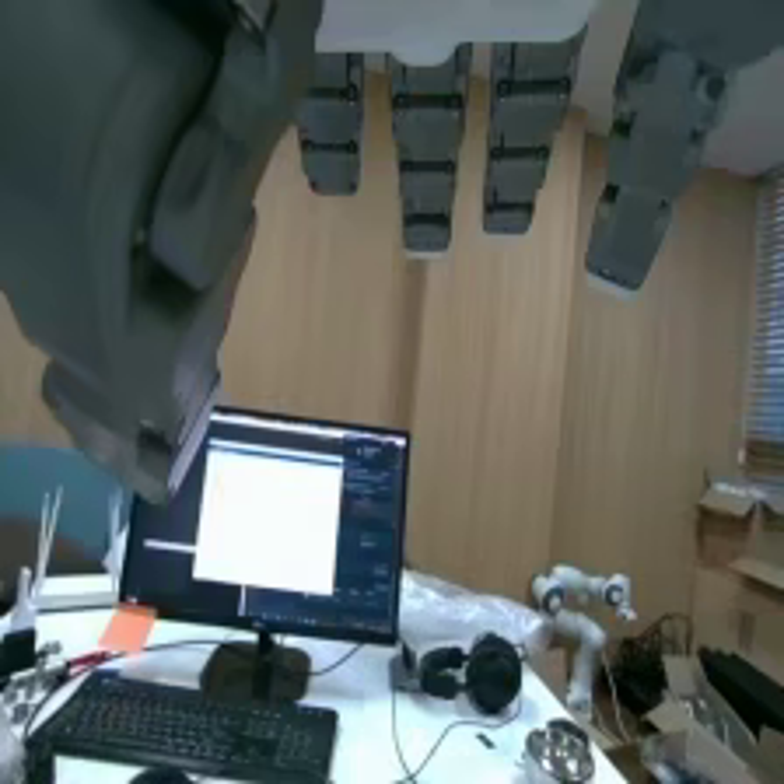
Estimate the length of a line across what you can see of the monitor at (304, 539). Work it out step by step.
Physical span ≈ 54.5 cm
Endpoints: (130, 516), (401, 553)
Span in the image = sqrt((401 - 130)^2 + (553 - 516)^2) = 274 px
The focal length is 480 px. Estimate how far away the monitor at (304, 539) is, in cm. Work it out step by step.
Distance from the camera = focal length * physical span / span in the image = 480 * 54.5 / 274 = 95.5 cm
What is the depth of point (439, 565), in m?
2.633
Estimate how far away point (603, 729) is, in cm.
258.8
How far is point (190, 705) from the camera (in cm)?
81.7
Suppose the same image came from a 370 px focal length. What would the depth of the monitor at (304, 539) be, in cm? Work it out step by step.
Distance from the camera = focal length * physical span / span in the image = 370 * 54.5 / 274 = 73.6 cm
